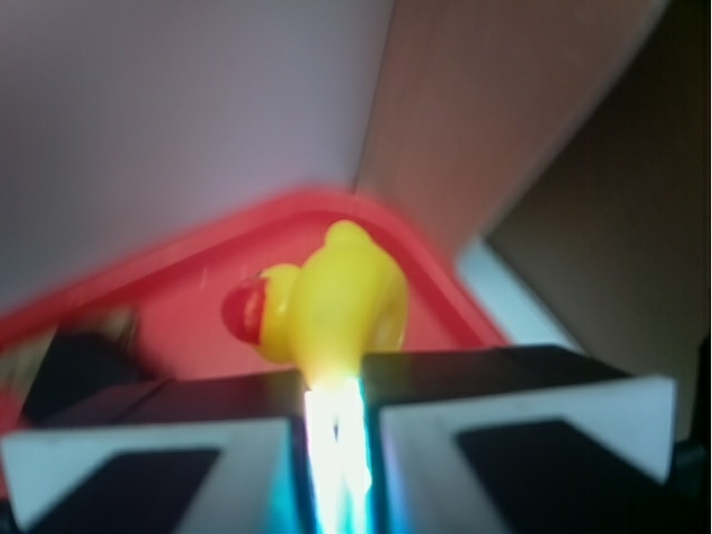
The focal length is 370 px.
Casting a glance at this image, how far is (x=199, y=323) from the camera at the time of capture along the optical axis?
0.527ft

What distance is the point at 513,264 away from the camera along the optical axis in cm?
19.9

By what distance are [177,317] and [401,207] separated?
116mm

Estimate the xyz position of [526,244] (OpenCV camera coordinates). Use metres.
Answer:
(0.097, -0.015, 0.187)

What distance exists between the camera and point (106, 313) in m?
0.153

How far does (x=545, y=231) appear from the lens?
0.175 m

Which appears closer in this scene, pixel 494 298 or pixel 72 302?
pixel 72 302

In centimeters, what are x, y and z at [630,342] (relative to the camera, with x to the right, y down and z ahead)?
(13.9, 3.3, 16.4)

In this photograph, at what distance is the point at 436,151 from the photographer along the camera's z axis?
14.8 cm

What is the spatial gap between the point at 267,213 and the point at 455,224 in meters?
0.088

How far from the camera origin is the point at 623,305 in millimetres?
159

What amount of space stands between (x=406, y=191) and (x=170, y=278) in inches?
4.59

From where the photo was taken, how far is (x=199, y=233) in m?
0.172

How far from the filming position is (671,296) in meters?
0.140

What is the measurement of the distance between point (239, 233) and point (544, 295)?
0.161m

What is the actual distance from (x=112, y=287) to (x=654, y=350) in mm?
244

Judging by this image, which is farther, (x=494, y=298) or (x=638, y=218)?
(x=494, y=298)

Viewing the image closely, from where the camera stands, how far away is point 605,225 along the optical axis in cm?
15.0

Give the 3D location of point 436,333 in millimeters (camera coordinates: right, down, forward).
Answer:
(47, 29, 175)

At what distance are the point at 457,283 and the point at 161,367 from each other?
134 millimetres

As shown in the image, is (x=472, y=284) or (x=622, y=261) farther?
(x=472, y=284)
